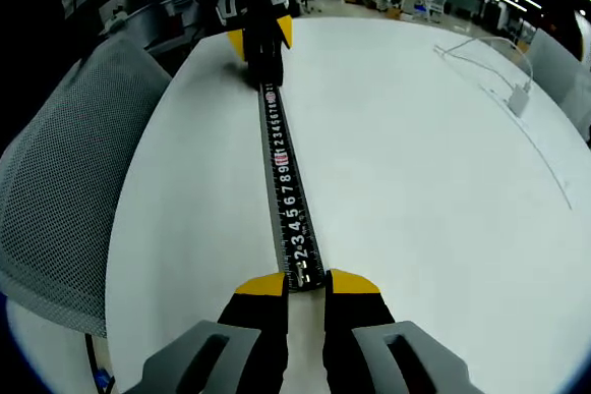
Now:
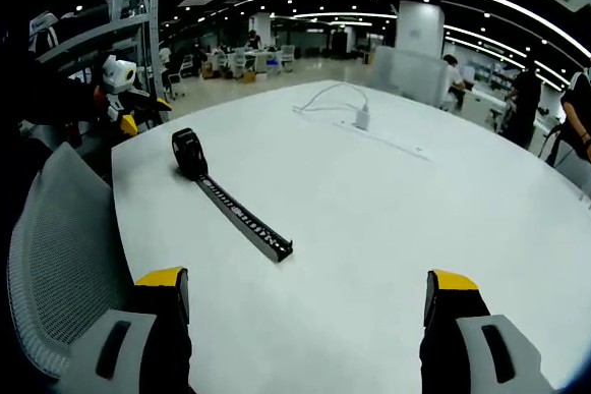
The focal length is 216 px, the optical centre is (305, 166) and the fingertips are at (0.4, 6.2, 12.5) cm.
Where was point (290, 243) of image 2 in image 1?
[321, 271]
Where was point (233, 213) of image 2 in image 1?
[272, 160]
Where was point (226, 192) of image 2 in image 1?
[285, 123]
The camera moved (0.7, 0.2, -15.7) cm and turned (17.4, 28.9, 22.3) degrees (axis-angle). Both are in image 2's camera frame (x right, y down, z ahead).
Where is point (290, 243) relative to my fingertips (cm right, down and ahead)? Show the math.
Same point in image 1: (321, 271)
Lens distortion: small
Without the rotation = (321, 271) rotated by (-17.4, -28.9, -22.3) degrees = (267, 382)
Parallax in y = 382 − 243 = 139 px
Pixels from centre = 382 − 166 = 216 px
Depth = (focal length × move down − pixels from centre × move ahead) / parallax = (216 × 0.2 − 216 × (-15.7)) / 139 = (43.2 − (-3391.2)) / 139 = 3434.4 / 139 = 24.7 cm
Right of the camera ≈ -1.9 cm
Down from the camera ≈ 9.2 cm
From the fingertips = (right, down, depth) − fingertips = (-1.9, 9.2, 24.7) − (0.4, 6.2, 12.5) = (-2.3, 3.0, 12.2) cm
If I closed now, would that point be between the fingertips? no
